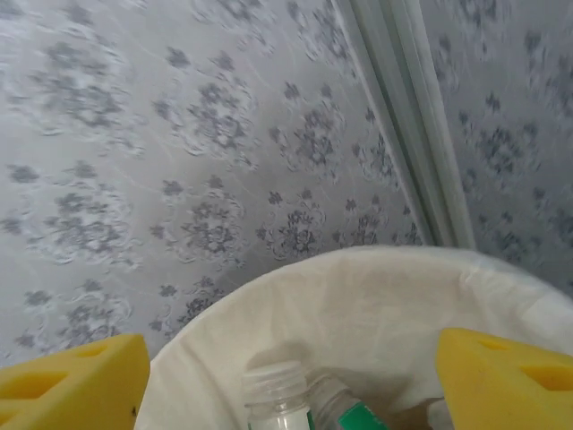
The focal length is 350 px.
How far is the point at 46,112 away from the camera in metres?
0.199

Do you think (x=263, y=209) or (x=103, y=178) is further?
(x=263, y=209)

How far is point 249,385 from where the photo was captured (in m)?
0.225

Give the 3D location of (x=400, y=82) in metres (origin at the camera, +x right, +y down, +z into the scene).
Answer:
(0.092, -0.108, 0.284)

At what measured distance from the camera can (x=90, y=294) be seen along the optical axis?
0.251 metres

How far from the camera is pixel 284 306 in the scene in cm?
21.2

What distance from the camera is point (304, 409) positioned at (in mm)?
222

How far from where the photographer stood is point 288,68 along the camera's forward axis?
260mm

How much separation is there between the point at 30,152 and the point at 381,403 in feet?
0.969

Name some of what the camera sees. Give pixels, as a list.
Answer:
- clear green-banded bottle (296,402)

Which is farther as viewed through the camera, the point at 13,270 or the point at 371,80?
the point at 371,80

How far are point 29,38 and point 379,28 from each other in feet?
0.730

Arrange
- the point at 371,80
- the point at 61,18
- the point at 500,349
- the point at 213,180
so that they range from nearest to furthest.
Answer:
the point at 500,349 < the point at 61,18 < the point at 213,180 < the point at 371,80

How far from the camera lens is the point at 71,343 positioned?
0.258m

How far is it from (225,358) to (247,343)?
0.017 meters

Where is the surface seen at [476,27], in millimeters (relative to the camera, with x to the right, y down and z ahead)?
(121, -120, 222)

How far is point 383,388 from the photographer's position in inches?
10.26

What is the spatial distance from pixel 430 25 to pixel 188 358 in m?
0.277
